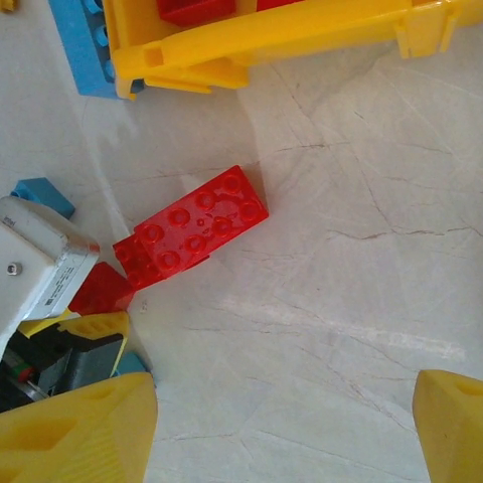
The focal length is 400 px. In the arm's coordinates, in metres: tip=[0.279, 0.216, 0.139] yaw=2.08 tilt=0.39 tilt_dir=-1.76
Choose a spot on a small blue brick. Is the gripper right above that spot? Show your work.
Small blue brick: at (36, 190)
Where the gripper would land: (354, 260)
Offset right in the picture ≈ -0.201 m
Offset up in the picture ≈ 0.036 m
Picture right, in the arm's axes = (cos(yaw), sin(yaw)) = (cos(2.08), sin(2.08)) = (-0.487, 0.873)
Picture up, in the arm's axes = (-sin(yaw), cos(yaw)) = (-0.873, -0.487)
Move = offset right × picture right + offset up × picture up = -0.201 × (-0.487, 0.873) + 0.036 × (-0.873, -0.487) = (0.066, -0.193) m
Target = tip + move = (0.279, 0.216) + (0.066, -0.193) = (0.345, 0.023) m
Distance to move = √(0.066² + (-0.193)²) = 0.204 m
Lined up (within 0.02 m)? 0.204 ≥ 0.02, so no
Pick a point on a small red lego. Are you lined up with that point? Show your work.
Small red lego: at (142, 272)
Where the gripper would land: (354, 260)
Offset right in the picture ≈ -0.120 m
Offset up in the picture ≈ -0.010 m
Picture right, in the arm's axes = (cos(yaw), sin(yaw)) = (cos(2.08), sin(2.08)) = (-0.487, 0.873)
Picture up, in the arm's axes = (-sin(yaw), cos(yaw)) = (-0.873, -0.487)
Move = offset right × picture right + offset up × picture up = -0.120 × (-0.487, 0.873) + (-0.010) × (-0.873, -0.487) = (0.067, -0.100) m
Target = tip + move = (0.279, 0.216) + (0.067, -0.100) = (0.346, 0.116) m
Distance to move = √(0.067² + (-0.100)²) = 0.120 m
Lined up (within 0.02 m)? 0.120 ≥ 0.02, so no
